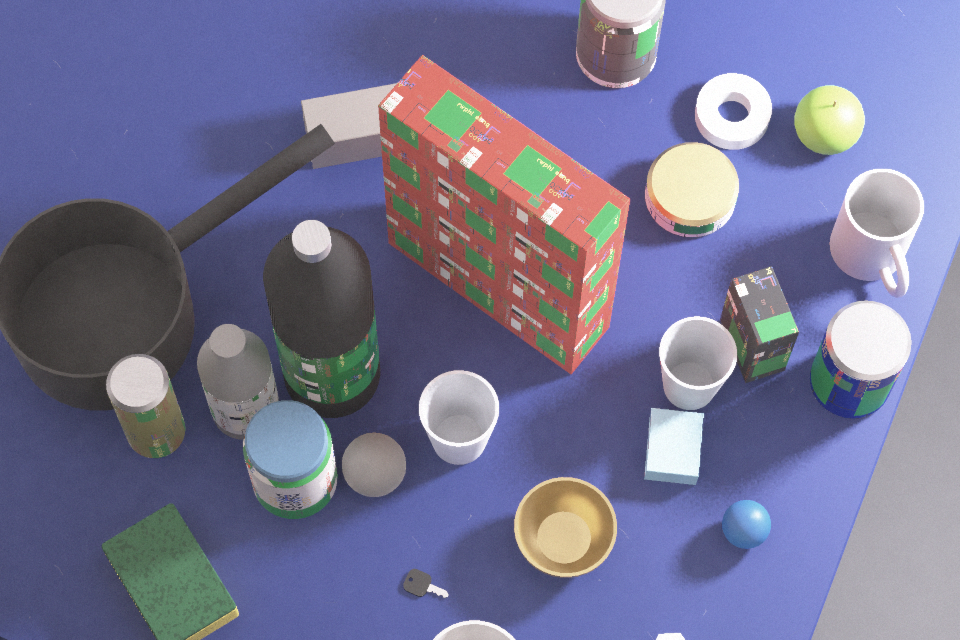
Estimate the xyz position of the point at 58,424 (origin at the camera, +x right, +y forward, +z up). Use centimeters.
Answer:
(-37.9, 209.5, -9.4)

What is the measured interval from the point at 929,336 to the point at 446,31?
109.3 centimetres

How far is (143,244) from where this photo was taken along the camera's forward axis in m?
2.137

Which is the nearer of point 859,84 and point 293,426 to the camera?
point 293,426

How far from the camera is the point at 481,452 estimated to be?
2.079 metres

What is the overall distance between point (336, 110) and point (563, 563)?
0.469 m

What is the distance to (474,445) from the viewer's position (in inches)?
79.21

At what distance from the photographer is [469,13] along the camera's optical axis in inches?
88.54

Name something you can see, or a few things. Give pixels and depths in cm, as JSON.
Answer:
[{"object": "key", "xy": [421, 584], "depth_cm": 204.1}, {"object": "can", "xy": [860, 359], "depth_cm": 200.5}]

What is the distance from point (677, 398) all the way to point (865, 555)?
0.982 metres

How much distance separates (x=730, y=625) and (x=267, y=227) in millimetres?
562

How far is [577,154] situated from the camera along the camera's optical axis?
2195mm

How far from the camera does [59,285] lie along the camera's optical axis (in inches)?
84.23

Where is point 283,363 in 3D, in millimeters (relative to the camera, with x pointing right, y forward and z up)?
(-171, 2024, -38)

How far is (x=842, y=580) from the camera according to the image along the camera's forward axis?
2.964 meters

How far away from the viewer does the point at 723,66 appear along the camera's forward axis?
2230 millimetres

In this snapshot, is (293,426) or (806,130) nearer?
(293,426)

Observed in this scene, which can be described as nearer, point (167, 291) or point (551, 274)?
point (551, 274)
